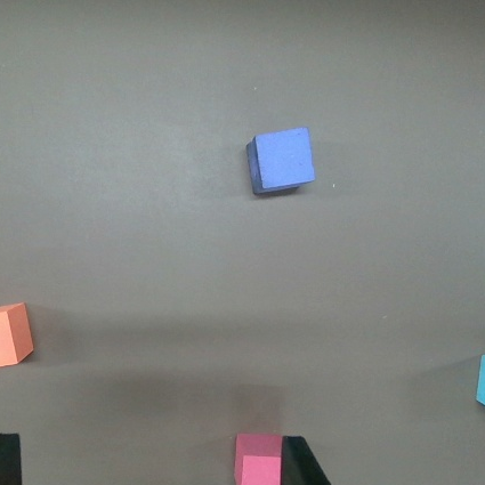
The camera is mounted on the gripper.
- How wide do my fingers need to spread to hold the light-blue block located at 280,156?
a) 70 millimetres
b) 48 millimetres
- a)
